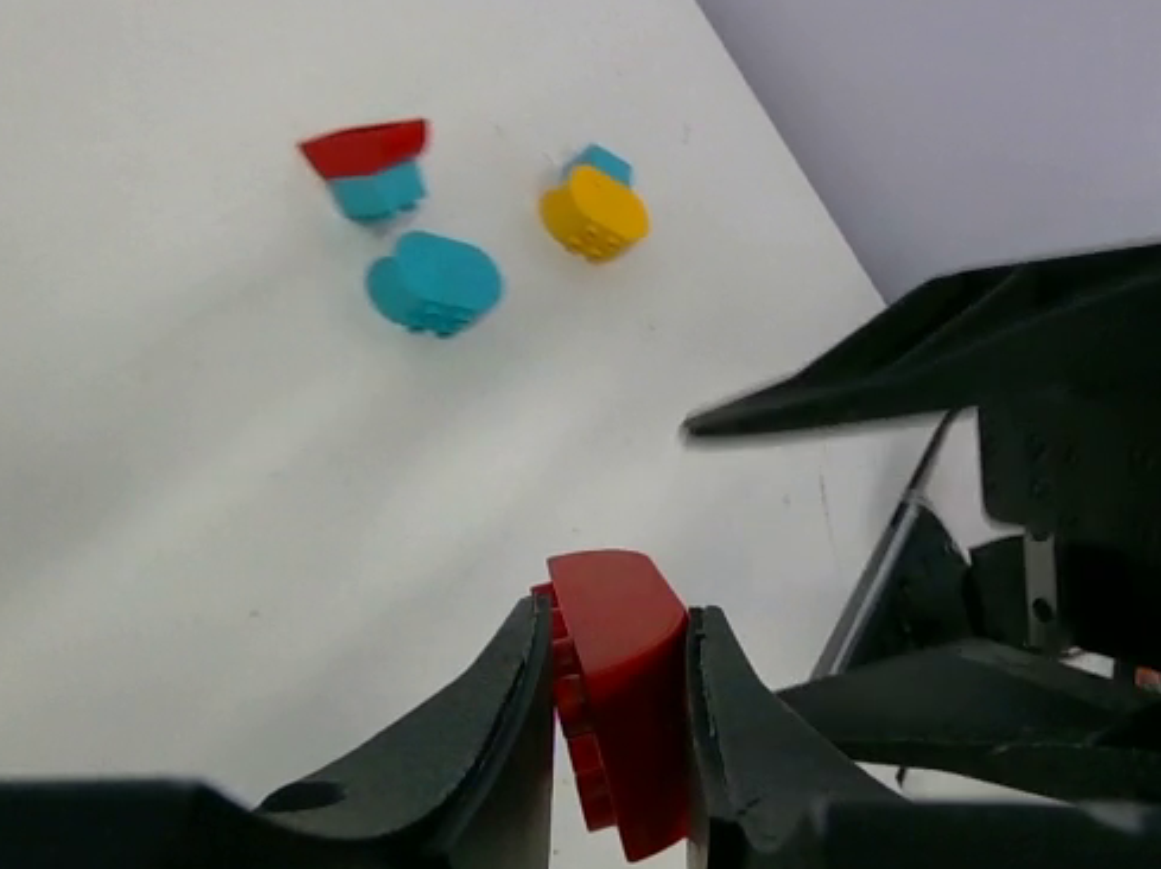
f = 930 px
Query: Is the yellow lego seen at (597, 217) too wide to go between the gripper's fingers at their full opening of 0.87 in? (yes/no)
Result: Yes.
Query: Is the cyan lego seen at (438, 283) over 1.6 in wide? (yes/no)
Result: Yes.
